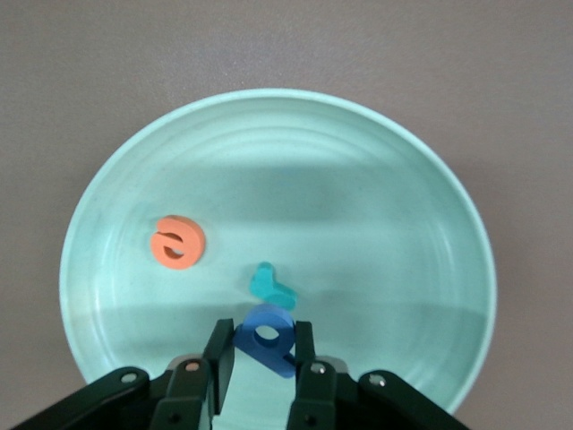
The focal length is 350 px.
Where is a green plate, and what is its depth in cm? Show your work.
Pixel: (301, 181)
Edges: (69, 225), (492, 260)
Size in the image = √((492 − 69)² + (260 − 225)²) = 424 px
Actual size ≈ 18.6 cm
Distance = focal length × actual size / size in the image = 350 × 18.6 / 424 = 15.4 cm
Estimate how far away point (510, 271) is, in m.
0.177
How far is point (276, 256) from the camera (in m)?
0.177
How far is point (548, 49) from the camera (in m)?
0.155
